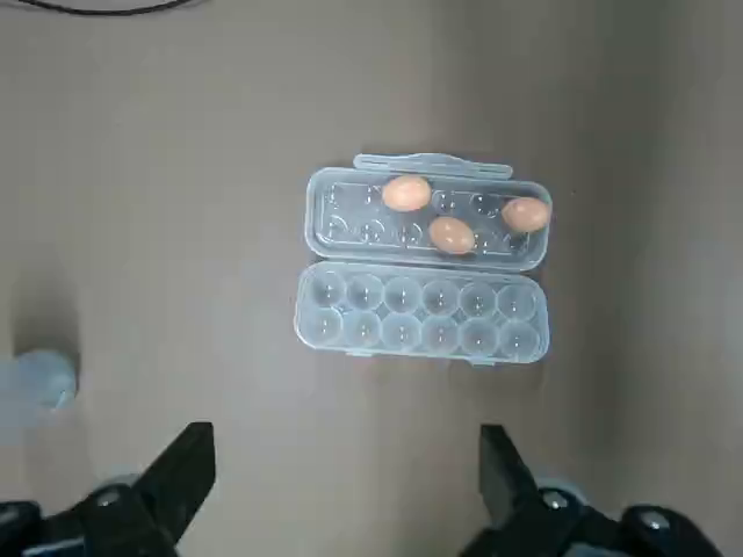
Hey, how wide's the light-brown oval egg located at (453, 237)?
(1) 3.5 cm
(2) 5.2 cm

2

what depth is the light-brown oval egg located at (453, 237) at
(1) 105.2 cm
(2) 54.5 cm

2

